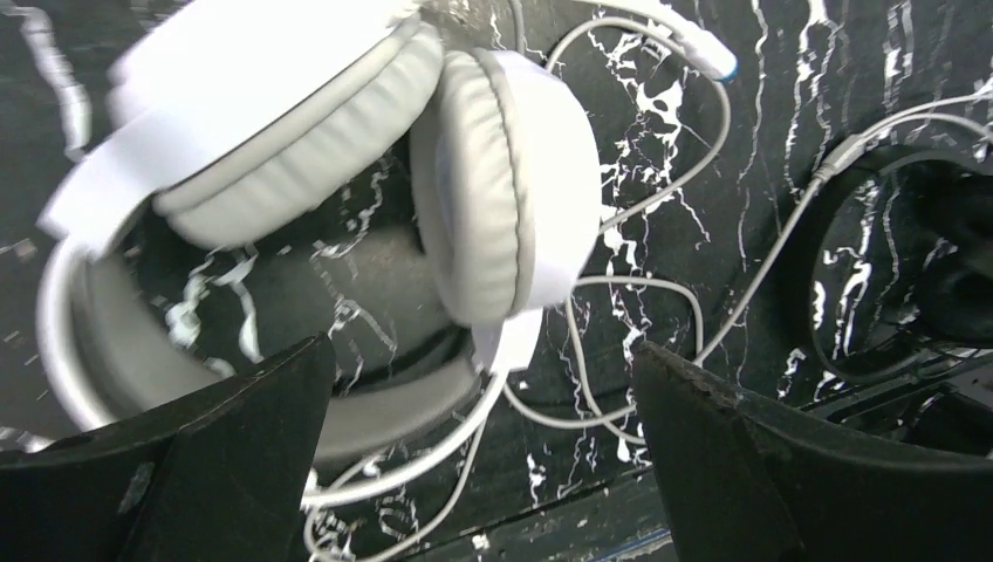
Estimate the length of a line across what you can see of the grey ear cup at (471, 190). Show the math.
Physical span ~ 9.4 cm
Opposite edges: (458, 52), (484, 324)
Apparent span = sqrt((484 - 458)**2 + (324 - 52)**2) = 273 px
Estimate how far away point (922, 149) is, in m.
0.293
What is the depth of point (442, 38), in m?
0.221
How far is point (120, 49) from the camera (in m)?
0.189
